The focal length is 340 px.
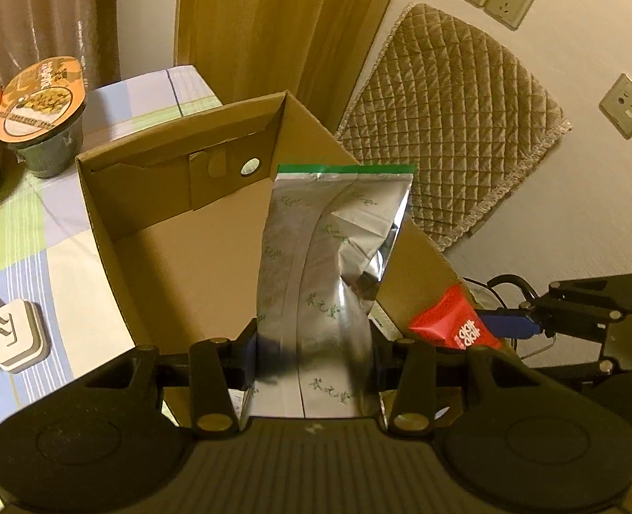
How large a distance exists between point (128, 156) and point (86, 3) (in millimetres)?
1183

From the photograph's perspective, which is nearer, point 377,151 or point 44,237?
point 44,237

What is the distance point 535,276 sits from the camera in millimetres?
618

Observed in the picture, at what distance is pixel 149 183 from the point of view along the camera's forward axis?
27.6 cm

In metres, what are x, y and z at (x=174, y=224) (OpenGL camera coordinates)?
(-0.154, 0.034, -0.338)

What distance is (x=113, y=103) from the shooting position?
1.326 ft

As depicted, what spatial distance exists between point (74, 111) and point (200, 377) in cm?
36.6

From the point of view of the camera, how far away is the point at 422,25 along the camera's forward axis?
0.521 m

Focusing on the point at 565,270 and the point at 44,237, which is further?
the point at 565,270

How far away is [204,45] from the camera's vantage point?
47.8 cm

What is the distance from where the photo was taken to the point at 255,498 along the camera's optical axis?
0.041 m

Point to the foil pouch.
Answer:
(320, 273)

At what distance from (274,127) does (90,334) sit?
27.9 centimetres

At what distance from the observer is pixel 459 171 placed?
60.7cm

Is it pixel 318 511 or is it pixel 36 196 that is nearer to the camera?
pixel 318 511

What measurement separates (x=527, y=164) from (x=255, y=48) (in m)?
0.552

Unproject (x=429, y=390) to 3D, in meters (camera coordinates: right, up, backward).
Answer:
(0.027, -0.032, -0.071)

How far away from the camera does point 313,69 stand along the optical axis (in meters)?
0.682
